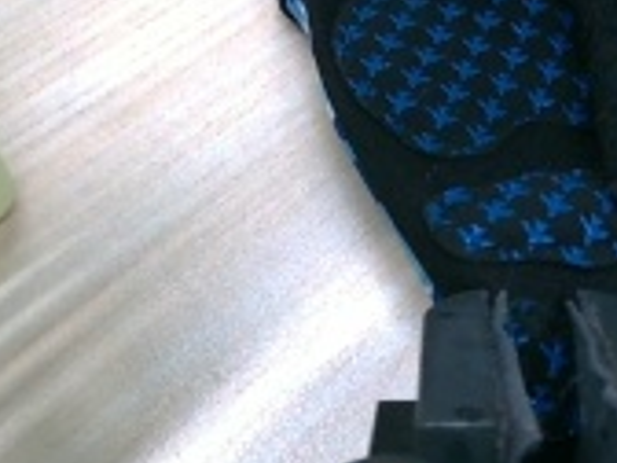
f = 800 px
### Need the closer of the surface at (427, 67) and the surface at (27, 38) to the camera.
The surface at (427, 67).

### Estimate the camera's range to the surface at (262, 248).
Approx. 12.5 centimetres.

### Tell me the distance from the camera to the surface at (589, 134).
Approx. 12.1 centimetres.

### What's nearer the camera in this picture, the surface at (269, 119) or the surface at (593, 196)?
The surface at (593, 196).

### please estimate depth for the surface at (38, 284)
Approx. 12.5 centimetres.

